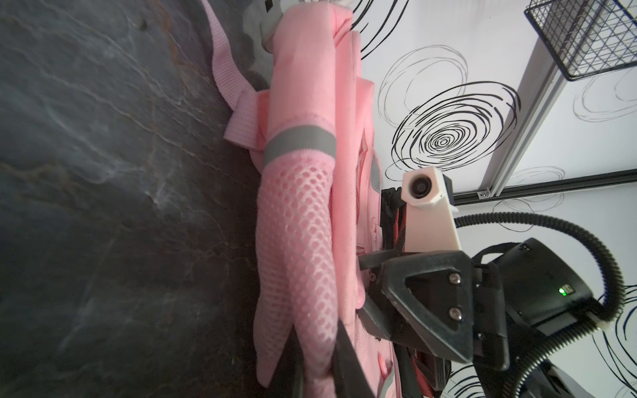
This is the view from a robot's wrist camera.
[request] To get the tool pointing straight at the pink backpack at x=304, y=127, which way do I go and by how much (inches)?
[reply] left: 0.2 in, up: 2.9 in
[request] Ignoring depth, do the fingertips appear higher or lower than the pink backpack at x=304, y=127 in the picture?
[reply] lower
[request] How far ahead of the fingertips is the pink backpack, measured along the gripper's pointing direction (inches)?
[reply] 0.9 in
